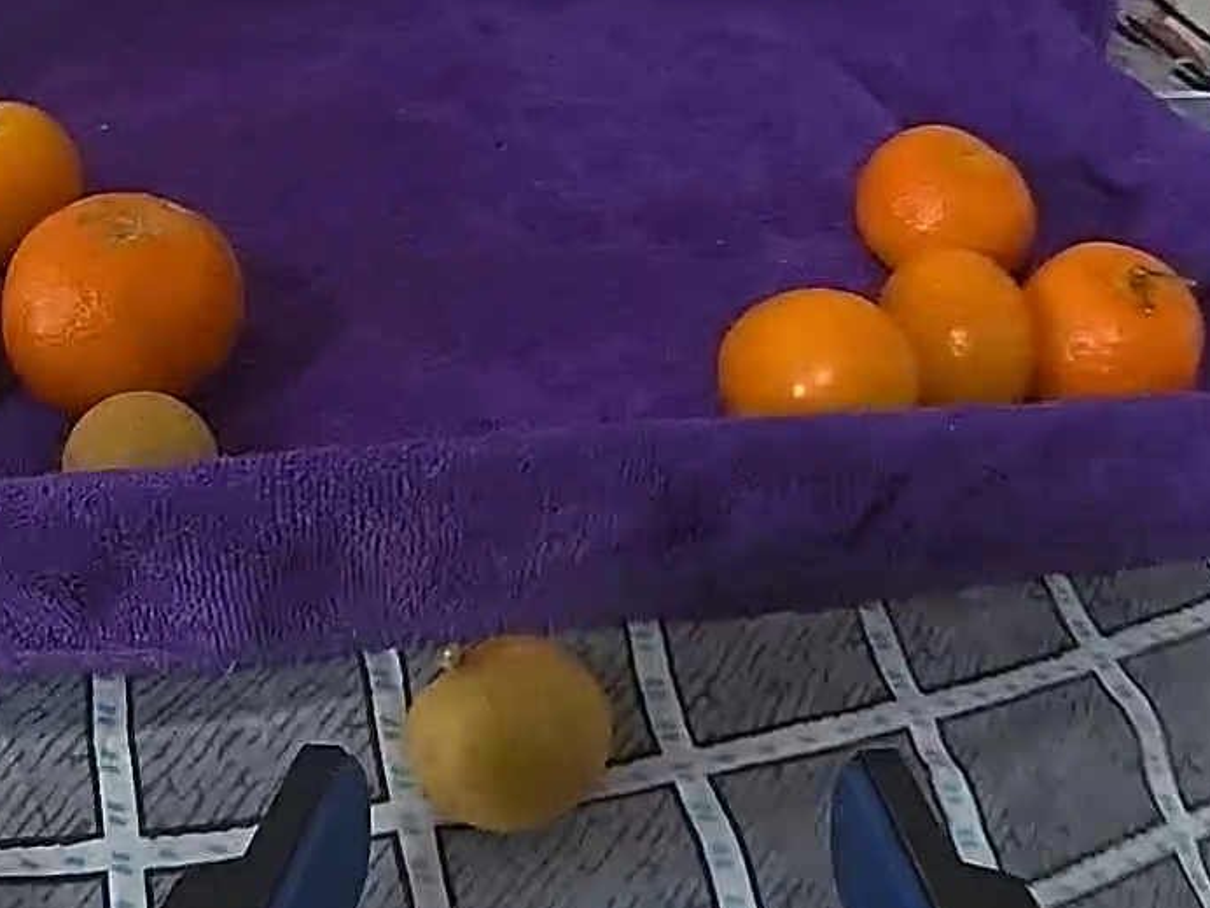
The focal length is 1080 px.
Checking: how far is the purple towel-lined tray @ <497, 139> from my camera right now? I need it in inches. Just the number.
9.3
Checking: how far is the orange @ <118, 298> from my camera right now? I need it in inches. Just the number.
5.9
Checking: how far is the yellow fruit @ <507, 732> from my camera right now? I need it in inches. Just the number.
5.4
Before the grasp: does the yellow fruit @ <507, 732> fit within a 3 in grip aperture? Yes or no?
Yes.
